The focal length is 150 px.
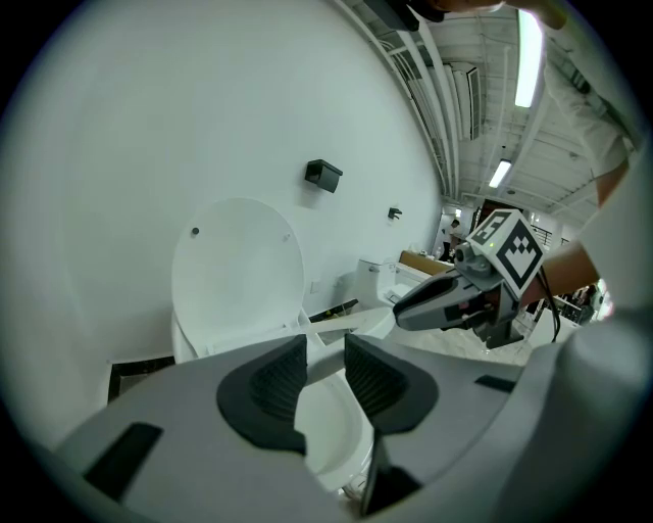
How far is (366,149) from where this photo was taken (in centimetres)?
98.5

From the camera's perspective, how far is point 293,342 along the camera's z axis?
9.6 cm

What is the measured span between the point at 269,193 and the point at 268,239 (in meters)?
0.34

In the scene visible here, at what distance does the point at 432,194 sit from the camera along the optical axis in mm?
2657

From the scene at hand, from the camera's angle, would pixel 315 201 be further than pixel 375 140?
No

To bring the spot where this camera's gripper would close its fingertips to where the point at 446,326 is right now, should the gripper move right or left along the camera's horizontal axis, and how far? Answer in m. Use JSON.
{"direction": "right", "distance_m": 0.134}

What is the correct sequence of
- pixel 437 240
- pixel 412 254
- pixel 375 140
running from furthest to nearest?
1. pixel 437 240
2. pixel 412 254
3. pixel 375 140

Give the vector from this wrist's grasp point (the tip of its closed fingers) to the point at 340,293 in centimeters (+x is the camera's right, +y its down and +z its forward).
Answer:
(13.0, 23.8, 122.5)

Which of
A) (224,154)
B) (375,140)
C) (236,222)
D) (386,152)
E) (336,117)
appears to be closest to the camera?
(236,222)

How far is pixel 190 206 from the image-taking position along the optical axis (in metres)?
0.45

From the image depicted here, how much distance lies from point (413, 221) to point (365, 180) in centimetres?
155.8

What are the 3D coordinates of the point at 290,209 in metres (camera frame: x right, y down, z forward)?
(-0.175, -0.259, 0.753)

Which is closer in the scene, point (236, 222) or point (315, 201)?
point (236, 222)

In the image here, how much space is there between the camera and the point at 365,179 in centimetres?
108.4

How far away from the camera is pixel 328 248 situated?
1041 millimetres

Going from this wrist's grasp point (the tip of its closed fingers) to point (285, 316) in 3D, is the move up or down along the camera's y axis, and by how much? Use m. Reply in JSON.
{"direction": "down", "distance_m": 0.131}

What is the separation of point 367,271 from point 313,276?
0.38 m

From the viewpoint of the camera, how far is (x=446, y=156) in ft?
6.20

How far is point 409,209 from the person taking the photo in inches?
76.15

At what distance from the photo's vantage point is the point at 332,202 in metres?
0.93

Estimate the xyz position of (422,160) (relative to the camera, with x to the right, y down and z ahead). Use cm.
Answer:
(149.0, -151.5, 186.1)

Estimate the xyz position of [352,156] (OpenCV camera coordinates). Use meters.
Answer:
(0.188, -0.703, 0.917)

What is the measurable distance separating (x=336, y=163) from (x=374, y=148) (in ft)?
1.62

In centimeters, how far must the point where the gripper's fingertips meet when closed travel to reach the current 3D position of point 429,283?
17.7

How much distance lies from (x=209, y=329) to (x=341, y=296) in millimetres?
1141

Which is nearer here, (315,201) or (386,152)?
(315,201)

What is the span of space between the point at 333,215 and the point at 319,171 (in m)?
0.32
